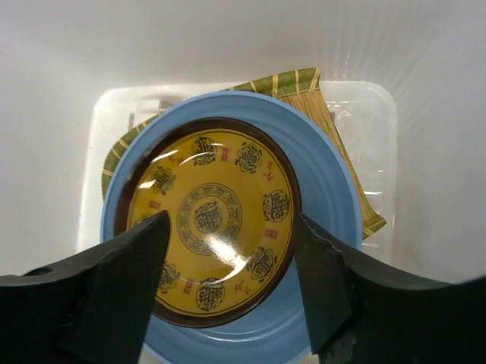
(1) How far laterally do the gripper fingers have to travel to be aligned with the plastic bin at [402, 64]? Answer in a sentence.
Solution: I'd say 0.110 m right.
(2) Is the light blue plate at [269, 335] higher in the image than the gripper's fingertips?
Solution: No.
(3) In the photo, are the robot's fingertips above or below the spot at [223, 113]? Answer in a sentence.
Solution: In the photo, the robot's fingertips are below the spot at [223, 113].
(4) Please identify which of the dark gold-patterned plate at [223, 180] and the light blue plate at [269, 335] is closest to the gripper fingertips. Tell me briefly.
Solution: the dark gold-patterned plate
